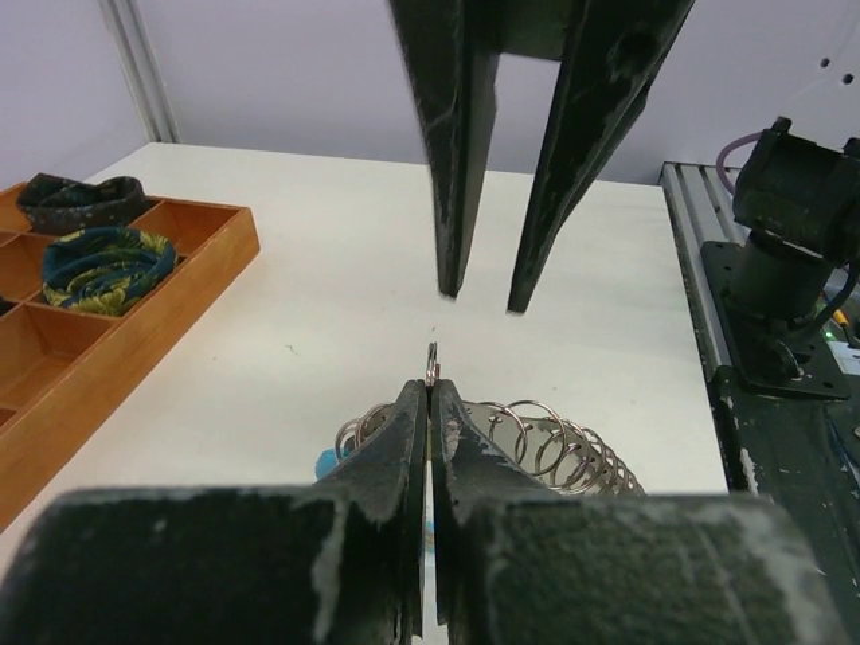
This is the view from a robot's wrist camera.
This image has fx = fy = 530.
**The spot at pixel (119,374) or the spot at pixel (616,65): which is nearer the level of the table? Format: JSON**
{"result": "spot at pixel (119,374)"}

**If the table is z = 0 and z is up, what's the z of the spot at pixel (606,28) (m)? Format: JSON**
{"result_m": 0.255}

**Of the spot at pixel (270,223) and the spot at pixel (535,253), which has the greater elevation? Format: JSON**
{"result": "spot at pixel (535,253)"}

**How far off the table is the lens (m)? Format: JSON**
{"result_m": 0.275}

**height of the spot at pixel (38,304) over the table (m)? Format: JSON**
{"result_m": 0.043}

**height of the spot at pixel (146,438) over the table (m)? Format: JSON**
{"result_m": 0.000}

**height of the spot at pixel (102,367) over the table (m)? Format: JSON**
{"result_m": 0.035}

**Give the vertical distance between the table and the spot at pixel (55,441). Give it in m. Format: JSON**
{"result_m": 0.019}

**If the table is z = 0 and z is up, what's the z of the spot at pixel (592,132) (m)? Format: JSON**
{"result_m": 0.235}

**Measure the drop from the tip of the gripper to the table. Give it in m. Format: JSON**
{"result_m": 0.165}

